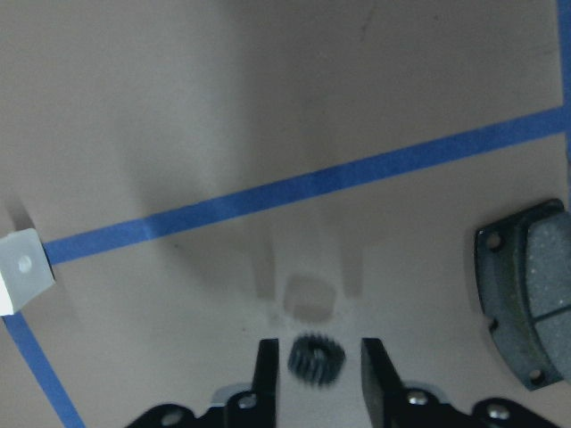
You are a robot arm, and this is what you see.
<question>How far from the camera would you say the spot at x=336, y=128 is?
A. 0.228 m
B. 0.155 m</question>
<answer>B. 0.155 m</answer>
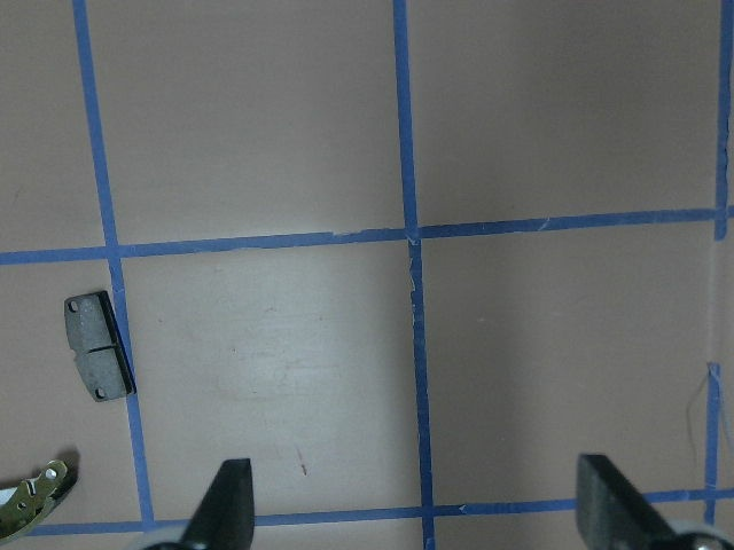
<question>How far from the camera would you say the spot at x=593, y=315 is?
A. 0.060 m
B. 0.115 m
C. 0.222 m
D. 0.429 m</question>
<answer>D. 0.429 m</answer>
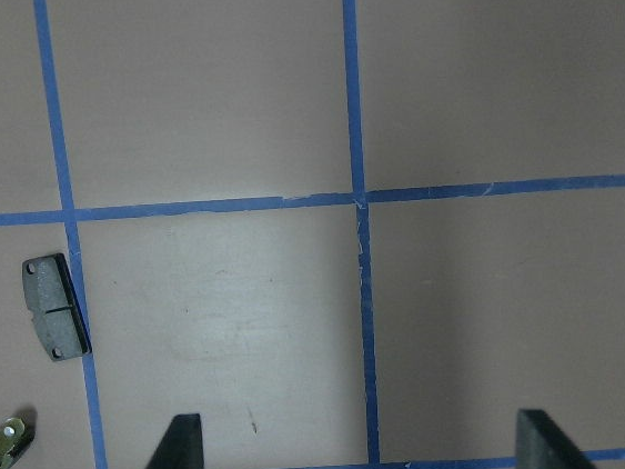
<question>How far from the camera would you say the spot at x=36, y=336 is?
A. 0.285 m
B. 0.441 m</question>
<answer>B. 0.441 m</answer>
